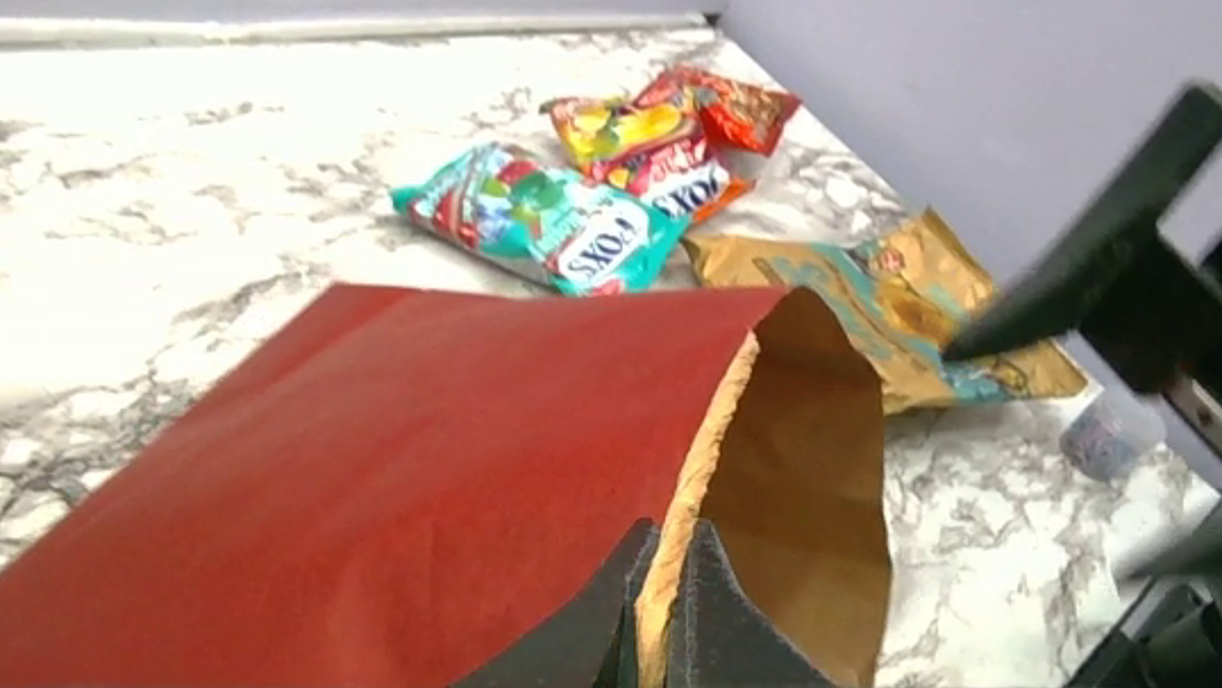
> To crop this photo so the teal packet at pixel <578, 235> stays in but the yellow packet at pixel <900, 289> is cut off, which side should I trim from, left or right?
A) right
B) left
A
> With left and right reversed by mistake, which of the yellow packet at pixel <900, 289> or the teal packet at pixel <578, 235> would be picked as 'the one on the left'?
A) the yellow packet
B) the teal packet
A
